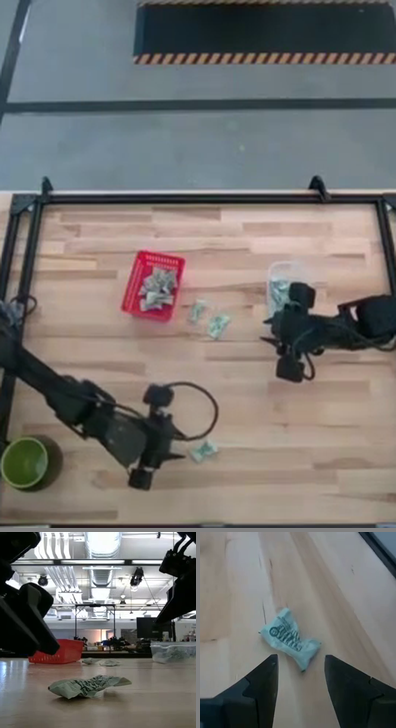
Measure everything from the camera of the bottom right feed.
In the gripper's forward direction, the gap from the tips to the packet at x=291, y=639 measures 38 millimeters.
